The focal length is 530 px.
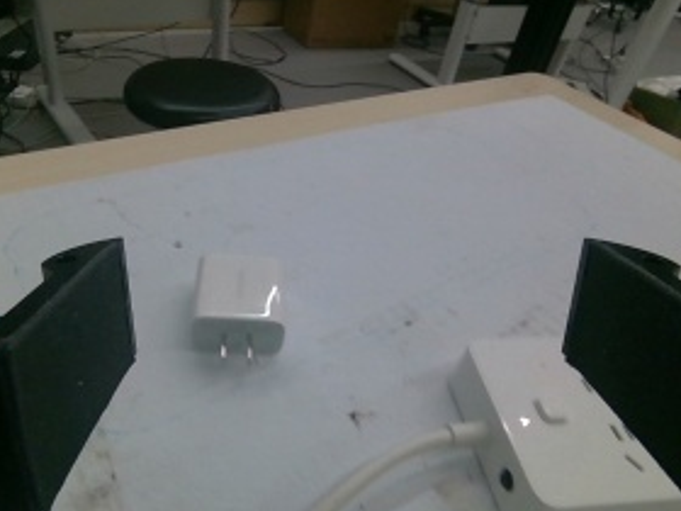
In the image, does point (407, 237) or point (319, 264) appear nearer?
point (319, 264)

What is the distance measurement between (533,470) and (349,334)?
0.116 meters

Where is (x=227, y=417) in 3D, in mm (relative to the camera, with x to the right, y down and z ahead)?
(-53, 76, 243)

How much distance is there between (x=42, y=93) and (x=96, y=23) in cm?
28.7

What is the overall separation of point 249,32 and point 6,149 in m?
1.405

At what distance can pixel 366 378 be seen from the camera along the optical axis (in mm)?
277

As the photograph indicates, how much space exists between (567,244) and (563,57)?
239.6 cm

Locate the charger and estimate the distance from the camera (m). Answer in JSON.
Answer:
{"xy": [237, 305], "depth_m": 0.261}

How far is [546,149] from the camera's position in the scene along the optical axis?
1.754ft

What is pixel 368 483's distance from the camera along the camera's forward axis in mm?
222

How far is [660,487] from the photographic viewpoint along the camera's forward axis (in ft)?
0.747

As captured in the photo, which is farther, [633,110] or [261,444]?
[633,110]

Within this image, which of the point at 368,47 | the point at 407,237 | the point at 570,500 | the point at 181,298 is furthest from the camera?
the point at 368,47

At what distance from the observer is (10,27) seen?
2.054m

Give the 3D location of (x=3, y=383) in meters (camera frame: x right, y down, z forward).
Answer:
(-0.039, 0.015, 0.058)

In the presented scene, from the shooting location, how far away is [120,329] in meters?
0.088

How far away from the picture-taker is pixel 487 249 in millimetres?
387

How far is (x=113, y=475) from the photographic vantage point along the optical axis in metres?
0.212
